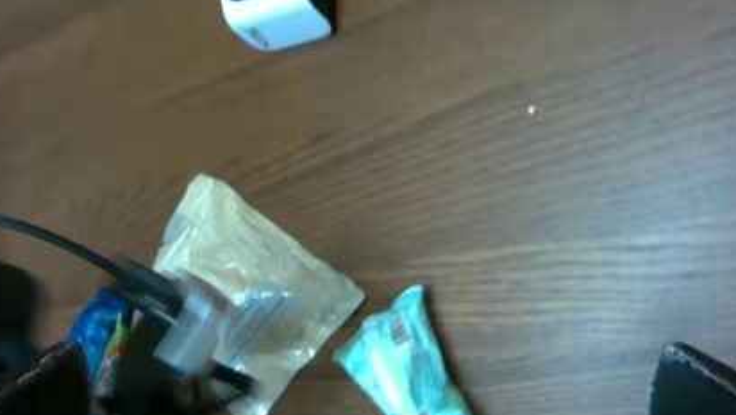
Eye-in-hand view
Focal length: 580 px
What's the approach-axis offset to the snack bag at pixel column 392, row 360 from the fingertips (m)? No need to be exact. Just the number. 0.24
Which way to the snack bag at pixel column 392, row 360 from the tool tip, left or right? right
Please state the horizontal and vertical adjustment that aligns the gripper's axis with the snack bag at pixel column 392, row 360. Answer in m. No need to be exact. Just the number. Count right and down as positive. [0.02, 0.22]
